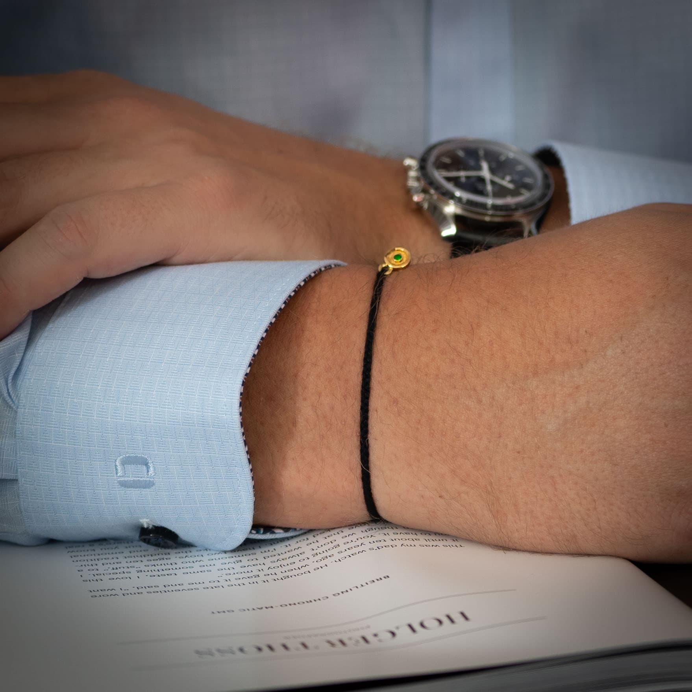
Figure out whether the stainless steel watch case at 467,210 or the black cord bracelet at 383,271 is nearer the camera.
black cord bracelet
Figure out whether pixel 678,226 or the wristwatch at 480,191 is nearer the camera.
pixel 678,226
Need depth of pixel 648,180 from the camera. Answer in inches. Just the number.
13.6
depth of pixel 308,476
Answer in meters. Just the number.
0.242
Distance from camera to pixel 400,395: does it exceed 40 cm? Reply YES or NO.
NO
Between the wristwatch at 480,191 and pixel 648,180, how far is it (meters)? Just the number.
0.064
